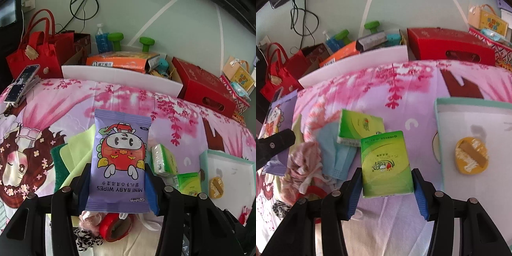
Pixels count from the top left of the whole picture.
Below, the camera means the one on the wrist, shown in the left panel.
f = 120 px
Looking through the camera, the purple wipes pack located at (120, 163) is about 4.0 inches away.
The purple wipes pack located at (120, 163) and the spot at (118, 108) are 8.0 inches apart.
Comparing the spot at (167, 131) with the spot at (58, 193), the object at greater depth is the spot at (167, 131).
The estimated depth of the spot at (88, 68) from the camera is 13.2 inches.
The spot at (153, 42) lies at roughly 18.1 inches from the camera.
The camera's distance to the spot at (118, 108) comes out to 11.4 inches.
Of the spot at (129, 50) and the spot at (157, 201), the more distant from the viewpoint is the spot at (129, 50).
